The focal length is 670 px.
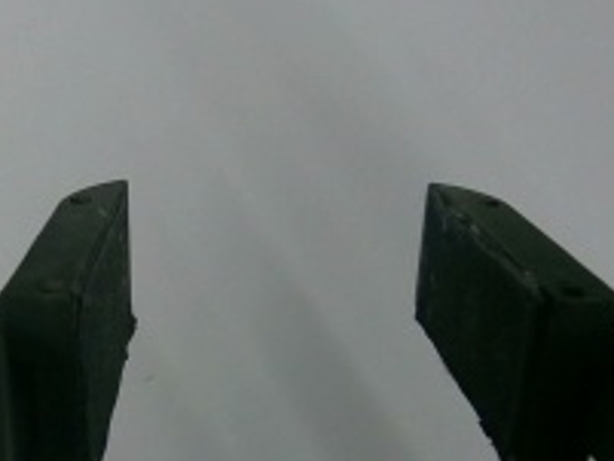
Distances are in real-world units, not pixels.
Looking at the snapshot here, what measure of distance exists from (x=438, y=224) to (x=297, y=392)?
109 mm

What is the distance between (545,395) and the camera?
7.9 cm

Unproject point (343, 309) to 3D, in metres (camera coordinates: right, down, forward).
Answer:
(0.010, 0.023, 0.203)

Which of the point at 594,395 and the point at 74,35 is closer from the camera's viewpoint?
the point at 594,395

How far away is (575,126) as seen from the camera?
0.232m

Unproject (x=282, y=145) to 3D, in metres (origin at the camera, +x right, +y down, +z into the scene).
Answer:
(-0.008, -0.027, 0.211)

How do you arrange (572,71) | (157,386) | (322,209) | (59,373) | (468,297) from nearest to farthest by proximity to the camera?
(59,373), (468,297), (157,386), (322,209), (572,71)

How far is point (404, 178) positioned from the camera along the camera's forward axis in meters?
0.216

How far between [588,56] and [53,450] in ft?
0.736

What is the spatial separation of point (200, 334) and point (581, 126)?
0.144 m

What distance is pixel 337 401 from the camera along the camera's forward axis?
0.197 m

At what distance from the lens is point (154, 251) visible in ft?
0.642

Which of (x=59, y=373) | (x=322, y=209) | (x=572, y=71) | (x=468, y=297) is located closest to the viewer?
(x=59, y=373)

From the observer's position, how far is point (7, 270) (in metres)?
0.186

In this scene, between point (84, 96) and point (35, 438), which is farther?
point (84, 96)

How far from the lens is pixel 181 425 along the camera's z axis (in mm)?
187

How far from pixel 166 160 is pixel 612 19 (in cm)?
16.5

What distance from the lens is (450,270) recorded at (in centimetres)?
9.7

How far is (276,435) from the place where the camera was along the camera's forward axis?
0.192 metres

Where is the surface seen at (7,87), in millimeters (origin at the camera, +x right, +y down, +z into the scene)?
(-94, -45, 197)

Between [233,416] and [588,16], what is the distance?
0.599ft

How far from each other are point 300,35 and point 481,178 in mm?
75

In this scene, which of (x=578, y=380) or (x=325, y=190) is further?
(x=325, y=190)
